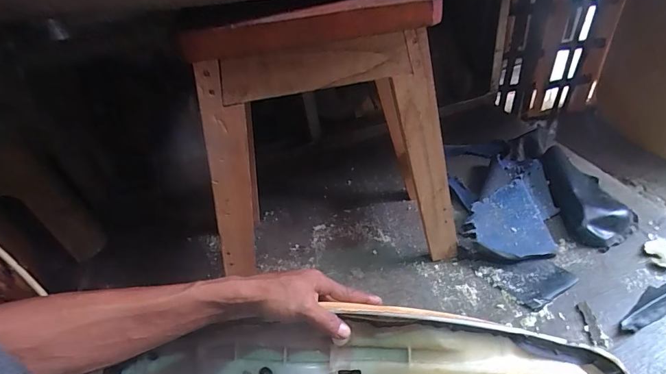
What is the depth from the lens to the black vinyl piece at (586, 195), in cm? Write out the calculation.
Edges: (540, 159), (626, 237)
Real span parallel to the image plane ≈ 26.0 cm
Span in pixels = sqrt((626 - 540)^2 + (237 - 159)^2) = 116 px
Focal length ≈ 380 px
Distance = focal length * real span / span in pixels = 380 * 26.0 / 116 = 85.2 cm
